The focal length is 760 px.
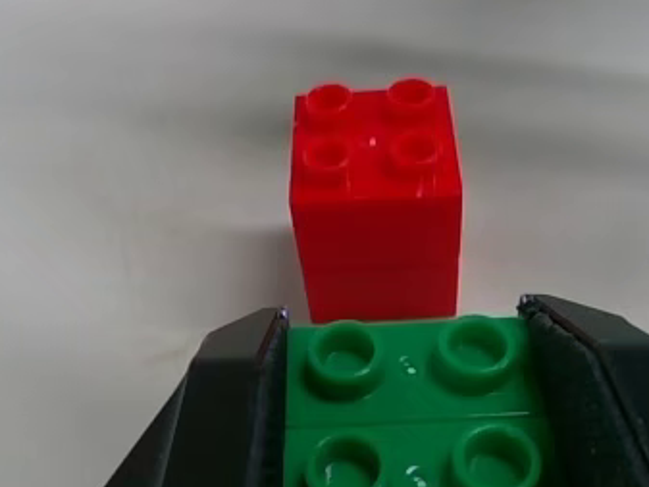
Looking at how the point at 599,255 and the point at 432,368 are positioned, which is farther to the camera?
the point at 599,255

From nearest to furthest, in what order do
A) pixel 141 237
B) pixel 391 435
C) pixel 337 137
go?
pixel 391 435, pixel 337 137, pixel 141 237

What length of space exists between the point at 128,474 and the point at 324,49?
16.2cm

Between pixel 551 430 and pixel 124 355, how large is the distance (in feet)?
0.298

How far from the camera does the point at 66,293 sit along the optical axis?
0.160 meters

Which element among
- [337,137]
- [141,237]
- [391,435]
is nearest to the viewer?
[391,435]

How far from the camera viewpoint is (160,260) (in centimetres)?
16.3

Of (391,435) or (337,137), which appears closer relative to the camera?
(391,435)

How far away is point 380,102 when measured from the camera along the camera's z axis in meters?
0.138

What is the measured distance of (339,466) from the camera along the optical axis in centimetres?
8.1

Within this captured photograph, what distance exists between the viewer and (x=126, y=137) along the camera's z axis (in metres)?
0.192

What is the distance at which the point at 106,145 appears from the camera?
0.191 metres

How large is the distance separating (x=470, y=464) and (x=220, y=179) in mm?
113

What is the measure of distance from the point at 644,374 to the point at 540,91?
133 mm

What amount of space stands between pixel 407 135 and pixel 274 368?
0.058 metres

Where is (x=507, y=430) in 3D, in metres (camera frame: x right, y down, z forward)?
(0.019, 0.020, 0.080)

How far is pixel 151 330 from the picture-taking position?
0.151 m

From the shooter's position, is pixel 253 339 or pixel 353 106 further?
pixel 353 106

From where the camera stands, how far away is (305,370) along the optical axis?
92 mm

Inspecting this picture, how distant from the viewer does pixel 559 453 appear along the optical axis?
3.19 inches

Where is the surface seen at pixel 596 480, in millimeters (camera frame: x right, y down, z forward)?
(25, 22, 69)

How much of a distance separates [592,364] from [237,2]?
0.610 ft

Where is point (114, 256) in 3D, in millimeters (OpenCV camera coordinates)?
(-45, 3, 166)
